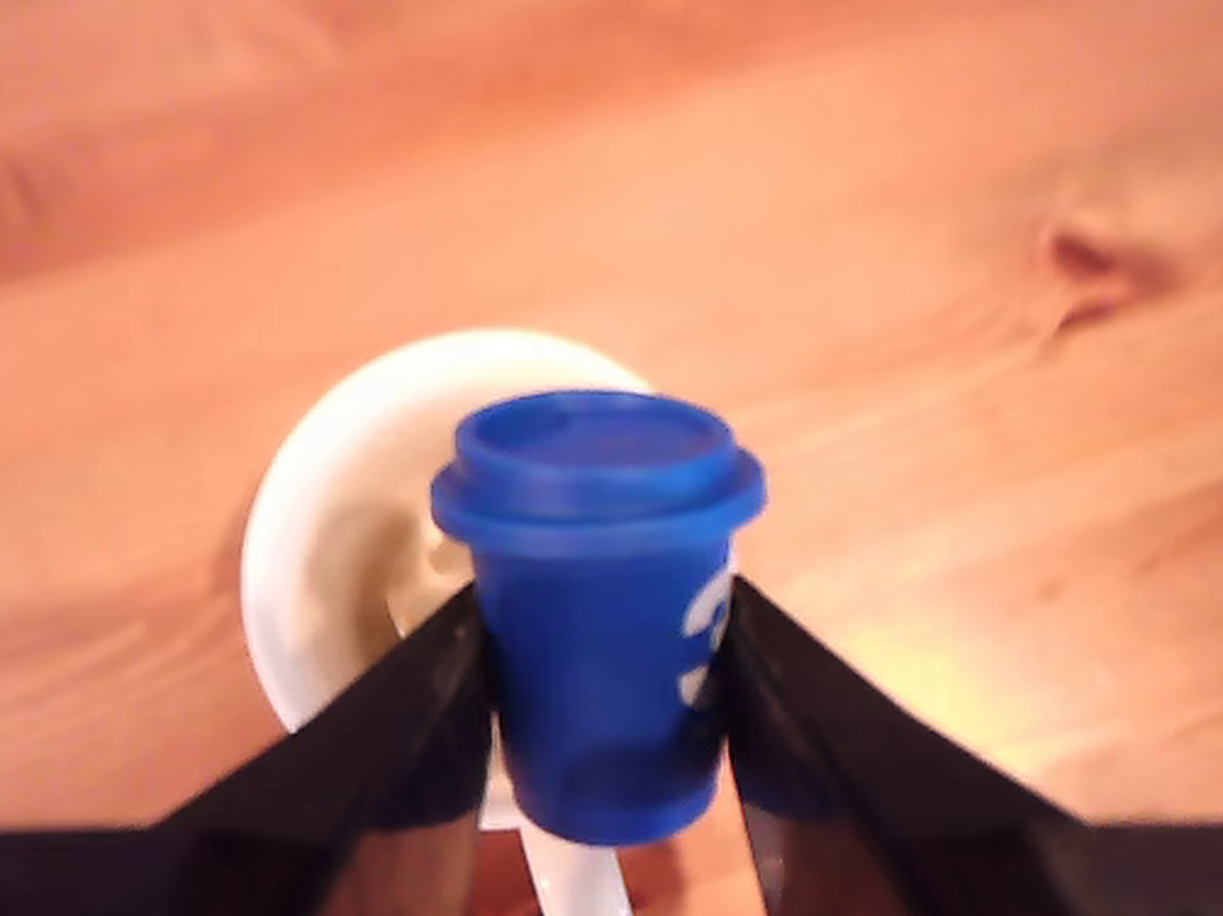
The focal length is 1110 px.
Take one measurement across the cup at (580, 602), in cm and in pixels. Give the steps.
Physical size ≈ 4.6 cm
Endpoints: (543, 827), (615, 394)
Apparent size = √((615 − 543)² + (827 − 394)²) = 439 px
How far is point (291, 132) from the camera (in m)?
0.303
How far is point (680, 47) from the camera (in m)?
0.311
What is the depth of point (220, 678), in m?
0.254
